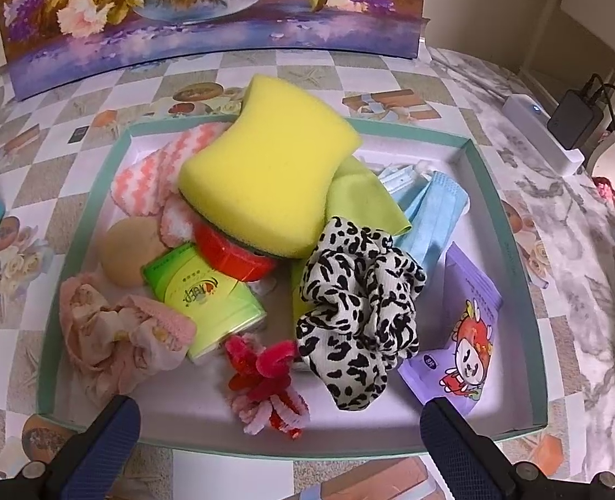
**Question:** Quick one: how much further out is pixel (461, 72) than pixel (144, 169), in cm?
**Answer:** about 16.7 cm

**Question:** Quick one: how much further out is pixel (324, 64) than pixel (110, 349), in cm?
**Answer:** about 21.4 cm

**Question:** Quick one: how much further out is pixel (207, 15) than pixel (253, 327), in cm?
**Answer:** about 16.5 cm

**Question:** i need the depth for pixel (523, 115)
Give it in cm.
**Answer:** about 32.7 cm

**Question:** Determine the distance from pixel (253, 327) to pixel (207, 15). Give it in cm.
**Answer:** about 39.1 cm

